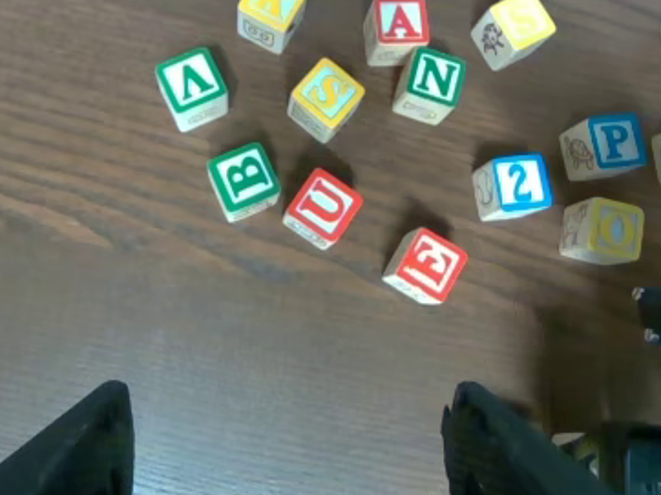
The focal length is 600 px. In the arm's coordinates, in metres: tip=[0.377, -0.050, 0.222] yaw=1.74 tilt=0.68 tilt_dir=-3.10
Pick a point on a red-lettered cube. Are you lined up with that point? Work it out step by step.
Red-lettered cube: pixel (428, 262)
Spot straight below the gripper: (235, 362)
Gap right in the picture ~ 0.097 m
Gap up in the picture ~ 0.051 m
Picture right, in the arm's axes = (cos(yaw), sin(yaw)) = (cos(1.74), sin(1.74)) = (-0.168, 0.986)
Picture up, in the arm's axes = (-sin(yaw), cos(yaw)) = (-0.986, -0.168)
Move = gap right * picture right + gap up * picture up = 0.097 * (-0.168, 0.986) + 0.051 * (-0.986, -0.168) = (-0.067, 0.087) m
Target = tip + move = (0.377, -0.050) + (-0.067, 0.087) = (0.310, 0.037) m
Distance to move = sqrt((-0.067)**2 + 0.087**2) = 0.110 m
Lined up (within 0.02 m)? 0.110 >= 0.02, so no
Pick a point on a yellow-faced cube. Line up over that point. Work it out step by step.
Yellow-faced cube: pixel (601, 221)
Spot straight below the gripper: (235, 362)
Gap right in the picture ~ 0.193 m
Gap up in the picture ~ 0.075 m
Picture right, in the arm's axes = (cos(yaw), sin(yaw)) = (cos(1.74), sin(1.74)) = (-0.168, 0.986)
Picture up, in the arm's axes = (-sin(yaw), cos(yaw)) = (-0.986, -0.168)
Move = gap right * picture right + gap up * picture up = 0.193 * (-0.168, 0.986) + 0.075 * (-0.986, -0.168) = (-0.106, 0.178) m
Target = tip + move = (0.377, -0.050) + (-0.106, 0.178) = (0.271, 0.128) m
Distance to move = sqrt((-0.106)**2 + 0.178**2) = 0.207 m
Lined up already (within 0.02 m)? 0.207 >= 0.02, so no
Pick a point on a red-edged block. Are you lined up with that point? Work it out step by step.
Red-edged block: pixel (325, 205)
Spot straight below the gripper: (235, 362)
Gap right in the picture ~ 0.043 m
Gap up in the picture ~ 0.080 m
Picture right, in the arm's axes = (cos(yaw), sin(yaw)) = (cos(1.74), sin(1.74)) = (-0.168, 0.986)
Picture up, in the arm's axes = (-sin(yaw), cos(yaw)) = (-0.986, -0.168)
Move = gap right * picture right + gap up * picture up = 0.043 * (-0.168, 0.986) + 0.080 * (-0.986, -0.168) = (-0.086, 0.029) m
Target = tip + move = (0.377, -0.050) + (-0.086, 0.029) = (0.291, -0.021) m
Distance to move = sqrt((-0.086)**2 + 0.029**2) = 0.091 m
Lined up (within 0.02 m)? 0.091 >= 0.02, so no
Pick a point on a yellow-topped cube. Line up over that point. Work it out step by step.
Yellow-topped cube: pixel (329, 94)
Spot straight below the gripper: (235, 362)
Gap right in the picture ~ 0.045 m
Gap up in the picture ~ 0.140 m
Picture right, in the arm's axes = (cos(yaw), sin(yaw)) = (cos(1.74), sin(1.74)) = (-0.168, 0.986)
Picture up, in the arm's axes = (-sin(yaw), cos(yaw)) = (-0.986, -0.168)
Move = gap right * picture right + gap up * picture up = 0.045 * (-0.168, 0.986) + 0.140 * (-0.986, -0.168) = (-0.146, 0.021) m
Target = tip + move = (0.377, -0.050) + (-0.146, 0.021) = (0.231, -0.029) m
Distance to move = sqrt((-0.146)**2 + 0.021**2) = 0.148 m
Lined up already (within 0.02 m)? 0.148 >= 0.02, so no
